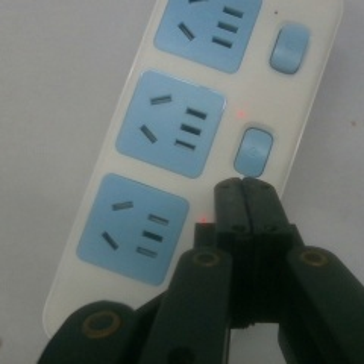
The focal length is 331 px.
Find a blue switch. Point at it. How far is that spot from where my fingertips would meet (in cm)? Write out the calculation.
Where the fingertips would meet: at (237, 200), depth ≈ 11.2 cm
Blue switch: at (252, 149), depth ≈ 12.4 cm
Ahead = object depth − fingertip depth = 12.4 − 11.2 = 1.2 cm
Right of the fingertips ≈ 0.6 cm
Down from the fingertips ≈ -1.9 cm
Distance = √(ahead² + right² + down²) = √(1.2² + 0.6² + (-1.9)²) = 2.3 cm
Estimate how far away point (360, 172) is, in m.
0.155
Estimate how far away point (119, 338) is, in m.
0.052
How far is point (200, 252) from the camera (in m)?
0.073
